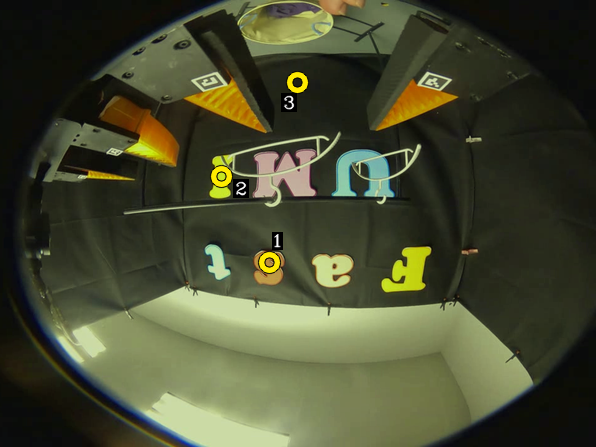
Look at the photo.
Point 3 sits 83.4 cm from the camera.
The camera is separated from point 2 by 95.7 cm.
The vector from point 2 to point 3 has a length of 71.8 cm.
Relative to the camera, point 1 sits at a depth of 108.2 cm.
